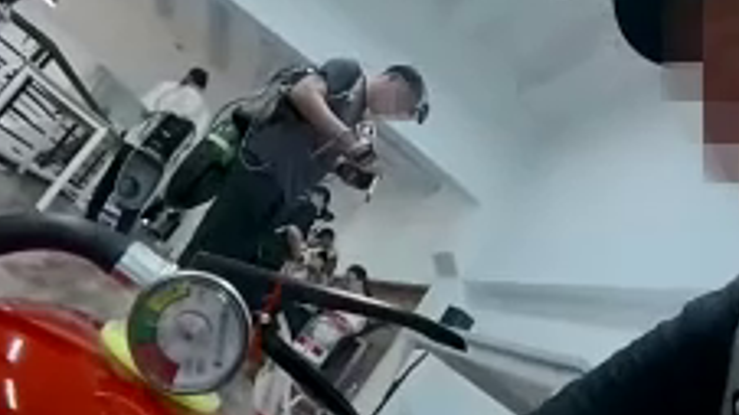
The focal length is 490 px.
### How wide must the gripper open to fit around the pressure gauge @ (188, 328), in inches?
About 1.4 inches.

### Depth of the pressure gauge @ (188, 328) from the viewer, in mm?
About 143 millimeters.

